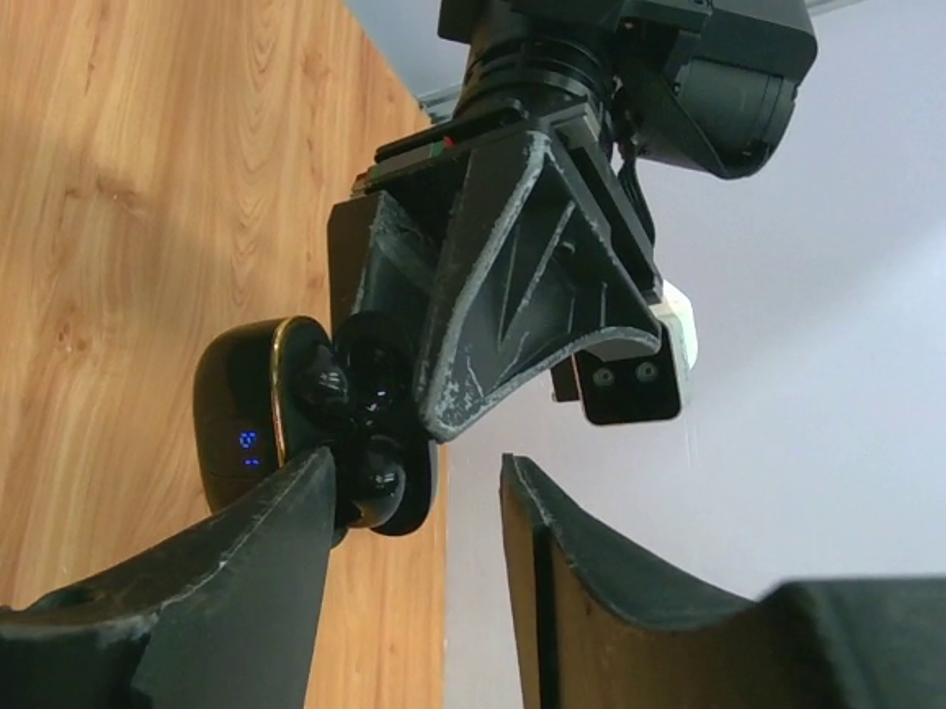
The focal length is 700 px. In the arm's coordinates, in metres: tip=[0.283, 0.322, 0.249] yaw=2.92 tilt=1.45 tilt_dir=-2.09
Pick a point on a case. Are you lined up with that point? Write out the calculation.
Case: pixel (242, 417)
Going straight down, the gripper lands at: (379, 477)
Error right in the image ≈ -0.020 m
Error up in the image ≈ 0.011 m
Image right, in the arm's axes = (cos(yaw), sin(yaw)) = (cos(2.92), sin(2.92)) = (-0.976, 0.220)
Image up, in the arm's axes = (-sin(yaw), cos(yaw)) = (-0.220, -0.976)
Move = error right * image right + error up * image up = -0.020 * (-0.976, 0.220) + 0.011 * (-0.220, -0.976) = (0.017, -0.015) m
Goal = tip + move = (0.283, 0.322) + (0.017, -0.015) = (0.300, 0.307) m
Distance to move = sqrt(0.017^2 + (-0.015)^2) = 0.023 m
Lined up (within 0.02 m)? 0.023 >= 0.02, so no
